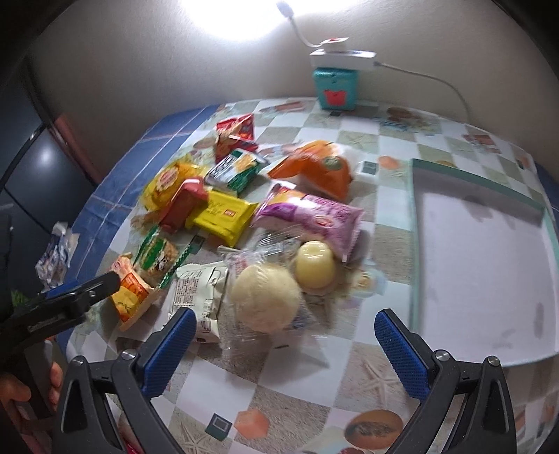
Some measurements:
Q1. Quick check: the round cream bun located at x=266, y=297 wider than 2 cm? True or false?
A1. true

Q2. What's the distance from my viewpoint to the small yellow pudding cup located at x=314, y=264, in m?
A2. About 0.173 m from the camera.

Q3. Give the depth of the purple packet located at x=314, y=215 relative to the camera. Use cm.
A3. Roughly 19.2 cm from the viewpoint.

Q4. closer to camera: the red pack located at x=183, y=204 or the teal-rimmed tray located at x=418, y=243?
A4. The teal-rimmed tray is closer to the camera.

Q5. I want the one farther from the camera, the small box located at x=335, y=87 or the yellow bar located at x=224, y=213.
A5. The small box is more distant.

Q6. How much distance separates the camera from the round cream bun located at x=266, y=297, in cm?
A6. I'd estimate 15.6 cm.

